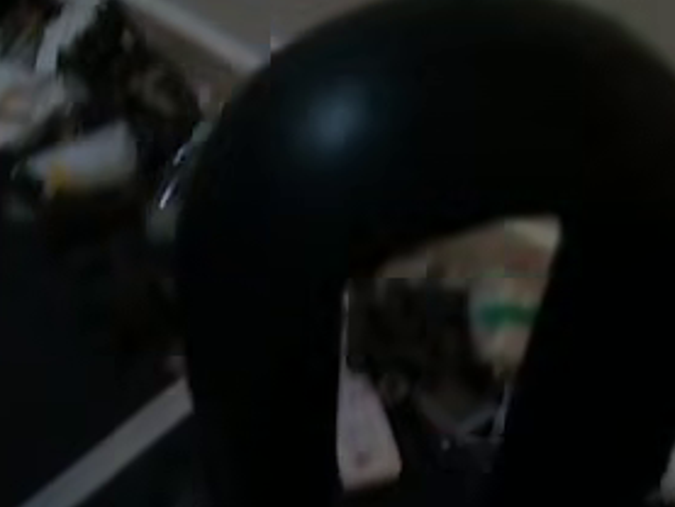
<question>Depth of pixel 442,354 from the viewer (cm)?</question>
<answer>75.2</answer>
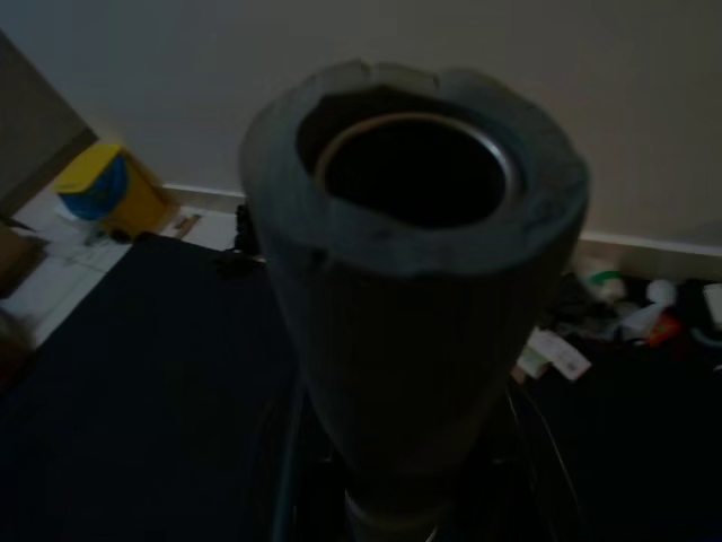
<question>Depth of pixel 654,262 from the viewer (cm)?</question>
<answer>71.5</answer>
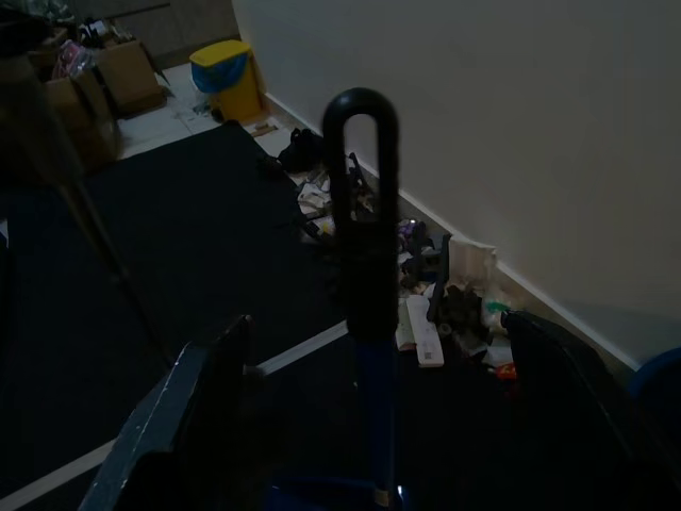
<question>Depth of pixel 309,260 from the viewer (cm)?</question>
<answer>99.6</answer>
